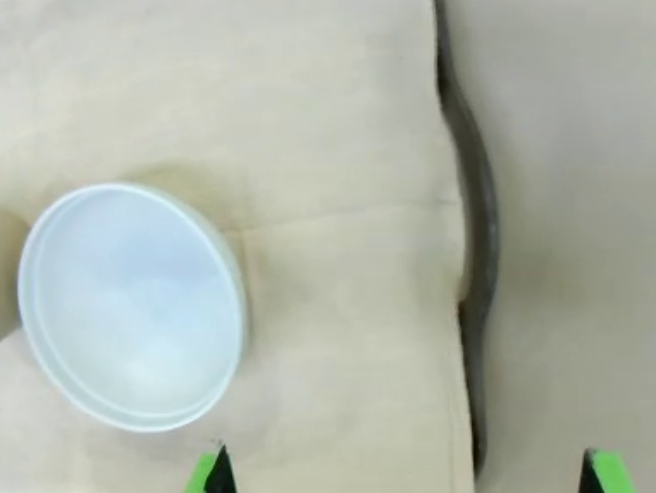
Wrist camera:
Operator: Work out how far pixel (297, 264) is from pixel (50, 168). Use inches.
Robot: 5.8 inches
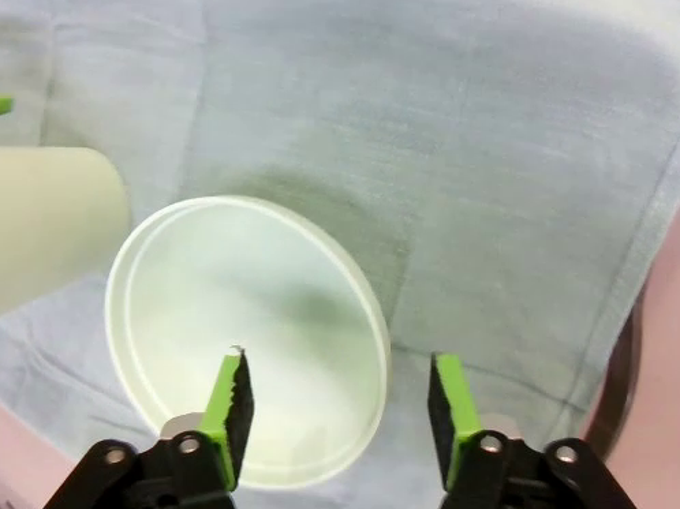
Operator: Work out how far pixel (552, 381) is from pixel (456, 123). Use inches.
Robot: 4.1 inches
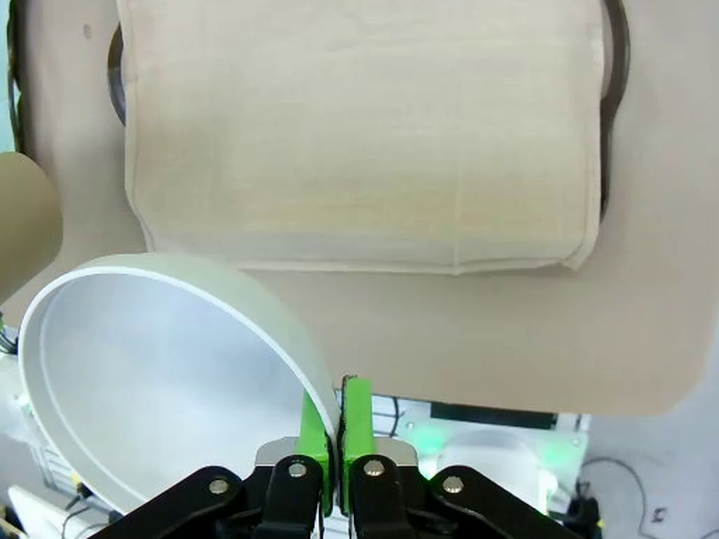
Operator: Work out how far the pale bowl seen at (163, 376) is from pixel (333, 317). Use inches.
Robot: 11.3 inches
